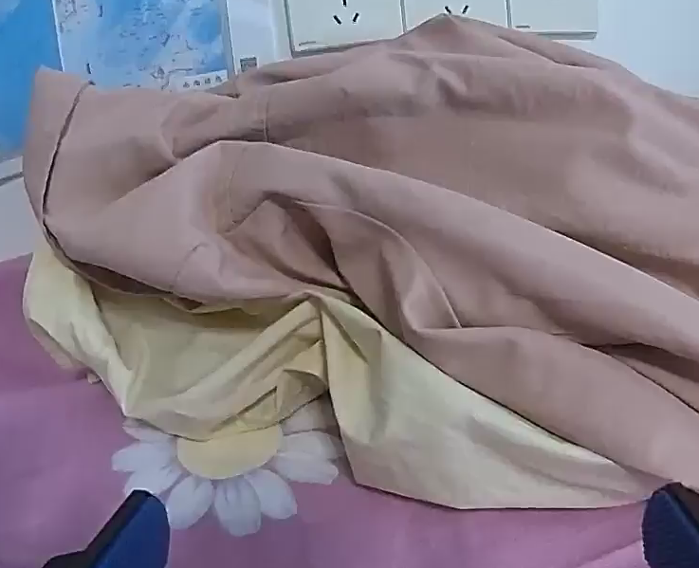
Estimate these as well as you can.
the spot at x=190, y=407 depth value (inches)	12
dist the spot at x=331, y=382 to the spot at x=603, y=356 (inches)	5
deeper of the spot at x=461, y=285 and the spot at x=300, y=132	spot at x=300, y=132
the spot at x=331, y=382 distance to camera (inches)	11
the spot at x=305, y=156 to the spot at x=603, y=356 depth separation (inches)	2
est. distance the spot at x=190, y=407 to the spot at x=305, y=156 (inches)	6
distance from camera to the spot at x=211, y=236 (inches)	11
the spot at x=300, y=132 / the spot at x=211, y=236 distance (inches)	3
